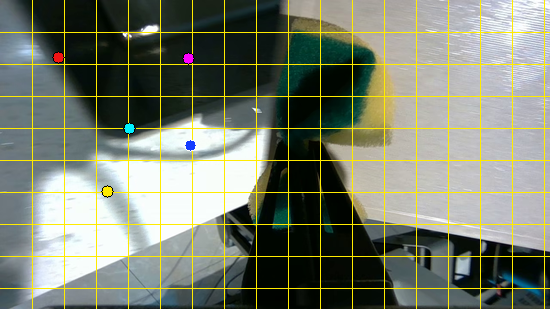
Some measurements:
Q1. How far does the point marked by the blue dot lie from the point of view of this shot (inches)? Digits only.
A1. 8.2

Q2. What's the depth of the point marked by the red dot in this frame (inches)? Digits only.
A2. 6.0

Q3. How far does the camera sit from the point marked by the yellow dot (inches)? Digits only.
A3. 7.8

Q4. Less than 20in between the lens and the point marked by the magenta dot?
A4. Yes.

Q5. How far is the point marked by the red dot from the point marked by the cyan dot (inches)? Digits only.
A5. 2.2

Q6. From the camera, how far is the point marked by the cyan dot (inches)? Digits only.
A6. 7.5

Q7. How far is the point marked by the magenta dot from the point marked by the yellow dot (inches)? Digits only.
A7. 4.3

